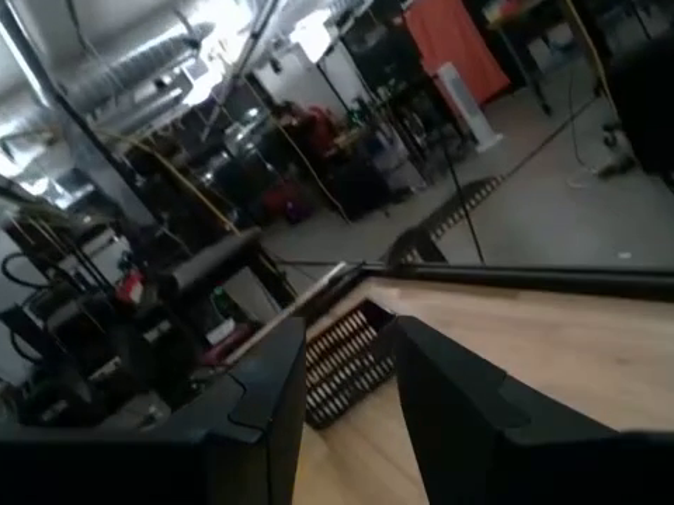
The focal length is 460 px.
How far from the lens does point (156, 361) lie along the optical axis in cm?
55.5

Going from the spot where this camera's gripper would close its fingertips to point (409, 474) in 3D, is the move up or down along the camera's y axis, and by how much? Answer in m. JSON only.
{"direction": "down", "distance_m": 0.154}

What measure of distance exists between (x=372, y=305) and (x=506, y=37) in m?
3.827

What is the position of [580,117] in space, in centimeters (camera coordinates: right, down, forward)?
(179.1, -100.0, 346.1)

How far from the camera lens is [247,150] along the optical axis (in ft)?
14.859

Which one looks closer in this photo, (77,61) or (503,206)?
(503,206)

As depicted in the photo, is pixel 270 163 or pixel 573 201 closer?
pixel 573 201

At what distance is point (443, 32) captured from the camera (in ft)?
12.117

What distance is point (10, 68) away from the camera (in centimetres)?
318.2

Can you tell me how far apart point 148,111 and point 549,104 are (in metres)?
3.627

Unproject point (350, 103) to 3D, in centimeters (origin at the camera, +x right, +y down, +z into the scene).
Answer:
(12.1, -144.2, 441.4)

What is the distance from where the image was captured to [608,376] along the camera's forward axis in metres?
0.331

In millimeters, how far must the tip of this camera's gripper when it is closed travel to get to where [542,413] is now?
53

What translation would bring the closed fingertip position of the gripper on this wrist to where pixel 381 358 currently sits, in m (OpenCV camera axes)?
(0.042, 0.092, 0.371)

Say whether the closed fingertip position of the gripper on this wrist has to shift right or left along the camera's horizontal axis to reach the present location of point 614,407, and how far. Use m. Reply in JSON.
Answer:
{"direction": "right", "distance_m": 0.177}

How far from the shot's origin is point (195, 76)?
4.322 m

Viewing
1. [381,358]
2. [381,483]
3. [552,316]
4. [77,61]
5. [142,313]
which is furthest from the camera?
[77,61]

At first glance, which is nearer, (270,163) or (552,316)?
(552,316)

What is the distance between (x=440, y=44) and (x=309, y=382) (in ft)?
12.395

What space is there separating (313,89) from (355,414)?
4.362 metres

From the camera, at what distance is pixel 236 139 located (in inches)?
176.94

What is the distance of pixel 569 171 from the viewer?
108.23 inches

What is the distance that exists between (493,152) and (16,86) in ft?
12.731

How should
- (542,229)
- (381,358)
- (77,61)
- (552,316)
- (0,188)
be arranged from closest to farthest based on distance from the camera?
1. (552,316)
2. (381,358)
3. (542,229)
4. (0,188)
5. (77,61)

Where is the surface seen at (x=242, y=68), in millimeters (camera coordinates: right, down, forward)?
(-923, -1788, 4356)

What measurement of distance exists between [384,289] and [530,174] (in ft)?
8.864

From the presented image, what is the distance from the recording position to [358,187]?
14.021 feet
